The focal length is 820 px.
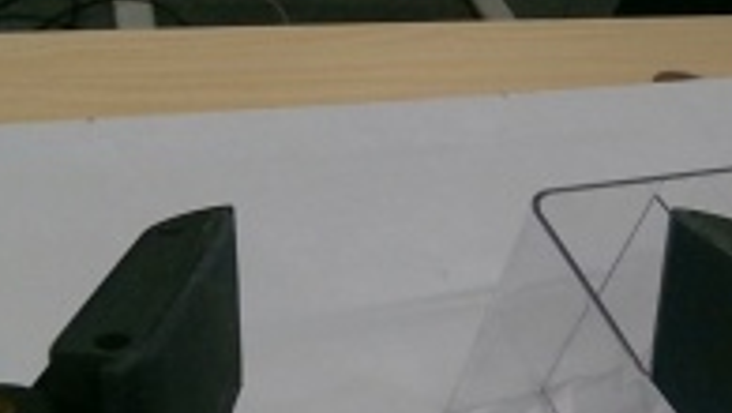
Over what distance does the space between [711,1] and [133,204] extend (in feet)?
3.523

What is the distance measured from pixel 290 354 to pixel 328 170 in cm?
9.9

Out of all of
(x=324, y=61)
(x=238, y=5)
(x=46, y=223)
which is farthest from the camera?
(x=238, y=5)

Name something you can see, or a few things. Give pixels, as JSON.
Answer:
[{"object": "box", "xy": [572, 411]}]

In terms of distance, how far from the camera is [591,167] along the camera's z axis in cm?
38.8

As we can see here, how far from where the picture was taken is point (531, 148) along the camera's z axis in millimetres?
392

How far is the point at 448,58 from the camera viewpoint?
47.2 cm

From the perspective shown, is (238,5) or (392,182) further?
(238,5)

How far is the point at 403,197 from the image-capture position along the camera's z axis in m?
0.351

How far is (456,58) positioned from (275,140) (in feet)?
0.502

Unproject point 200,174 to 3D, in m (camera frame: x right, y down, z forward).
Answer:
(-0.068, -0.013, 0.341)

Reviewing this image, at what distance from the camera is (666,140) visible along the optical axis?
0.416 metres

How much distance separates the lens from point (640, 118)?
1.402 ft

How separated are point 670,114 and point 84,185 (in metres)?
0.297

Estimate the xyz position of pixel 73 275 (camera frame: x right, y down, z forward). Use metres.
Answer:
(-0.103, 0.025, 0.291)

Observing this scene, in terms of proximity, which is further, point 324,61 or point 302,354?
point 324,61

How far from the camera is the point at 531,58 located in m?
0.492

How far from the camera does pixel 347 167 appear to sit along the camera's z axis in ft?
1.177
